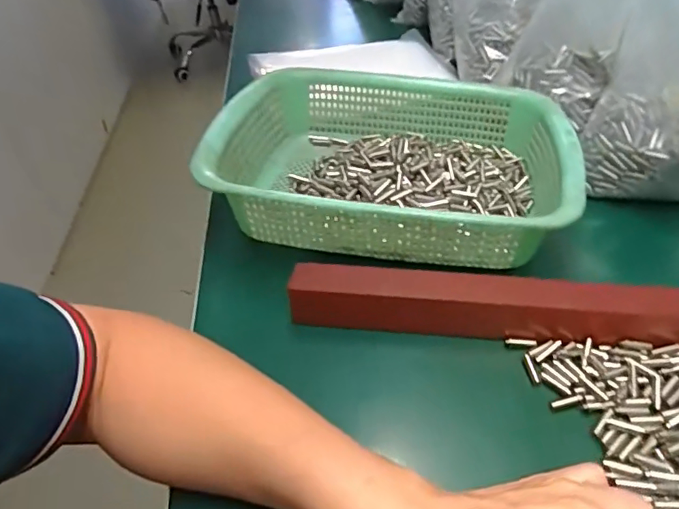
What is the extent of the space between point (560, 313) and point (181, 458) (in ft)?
0.778

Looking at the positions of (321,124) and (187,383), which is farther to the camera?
(321,124)

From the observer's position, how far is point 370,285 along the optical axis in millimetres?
342

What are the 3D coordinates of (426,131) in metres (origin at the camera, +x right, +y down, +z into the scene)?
(0.093, -0.131, 0.518)

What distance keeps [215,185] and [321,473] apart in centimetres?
20.6

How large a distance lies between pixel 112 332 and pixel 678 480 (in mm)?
322

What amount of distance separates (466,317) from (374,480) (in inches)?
5.40

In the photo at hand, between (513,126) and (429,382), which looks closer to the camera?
(429,382)

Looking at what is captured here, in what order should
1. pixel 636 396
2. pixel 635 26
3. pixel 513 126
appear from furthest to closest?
1. pixel 513 126
2. pixel 635 26
3. pixel 636 396

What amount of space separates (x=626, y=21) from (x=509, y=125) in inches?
5.53

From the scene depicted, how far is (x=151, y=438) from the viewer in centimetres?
27.3

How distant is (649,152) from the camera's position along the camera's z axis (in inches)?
15.39

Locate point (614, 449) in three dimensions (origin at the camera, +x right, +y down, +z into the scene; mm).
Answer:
(159, 113, 280)

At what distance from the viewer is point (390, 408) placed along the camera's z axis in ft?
1.072

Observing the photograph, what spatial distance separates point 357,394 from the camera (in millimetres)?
334

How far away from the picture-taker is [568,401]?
0.306m

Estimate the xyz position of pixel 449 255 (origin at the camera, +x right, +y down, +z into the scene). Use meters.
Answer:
(0.086, 0.000, 0.381)

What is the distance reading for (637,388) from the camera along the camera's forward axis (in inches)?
12.02

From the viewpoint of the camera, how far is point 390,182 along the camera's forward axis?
424mm

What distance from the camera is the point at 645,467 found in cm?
26.7

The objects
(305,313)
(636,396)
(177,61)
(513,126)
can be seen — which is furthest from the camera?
(177,61)

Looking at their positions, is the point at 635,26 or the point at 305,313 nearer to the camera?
the point at 305,313

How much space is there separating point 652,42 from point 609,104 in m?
0.065
